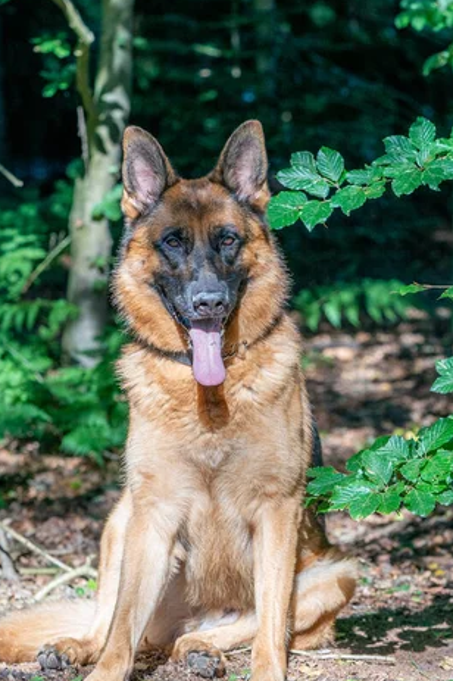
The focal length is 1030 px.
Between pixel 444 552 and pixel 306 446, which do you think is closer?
pixel 306 446

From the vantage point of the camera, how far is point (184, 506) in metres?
4.48

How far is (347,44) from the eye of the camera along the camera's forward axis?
1118cm

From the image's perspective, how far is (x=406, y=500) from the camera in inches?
149

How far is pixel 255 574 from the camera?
4.50 metres

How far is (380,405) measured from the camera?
953 centimetres

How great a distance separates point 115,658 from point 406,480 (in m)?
1.37

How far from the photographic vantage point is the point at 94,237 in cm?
821

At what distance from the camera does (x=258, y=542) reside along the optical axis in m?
4.48

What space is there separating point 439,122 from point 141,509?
8.54 meters

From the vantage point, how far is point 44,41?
7.20 m

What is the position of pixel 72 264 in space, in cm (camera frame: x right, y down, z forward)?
(-125, -62, 836)

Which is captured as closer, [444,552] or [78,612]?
[78,612]

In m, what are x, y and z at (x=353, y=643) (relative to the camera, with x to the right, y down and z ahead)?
(0.61, 1.46, 4.99)

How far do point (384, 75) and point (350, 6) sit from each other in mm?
1006

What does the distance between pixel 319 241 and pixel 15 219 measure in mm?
4638

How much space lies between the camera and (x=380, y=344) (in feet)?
37.2

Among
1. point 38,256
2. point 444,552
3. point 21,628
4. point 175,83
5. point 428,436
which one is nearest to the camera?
point 428,436

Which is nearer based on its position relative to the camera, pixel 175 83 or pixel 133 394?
pixel 133 394

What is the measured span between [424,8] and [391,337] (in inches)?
230

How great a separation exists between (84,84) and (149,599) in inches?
179

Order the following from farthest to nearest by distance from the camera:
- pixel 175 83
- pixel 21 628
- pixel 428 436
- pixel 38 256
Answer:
pixel 175 83 → pixel 38 256 → pixel 21 628 → pixel 428 436

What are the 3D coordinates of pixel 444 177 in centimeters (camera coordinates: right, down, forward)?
(80, -60, 376)
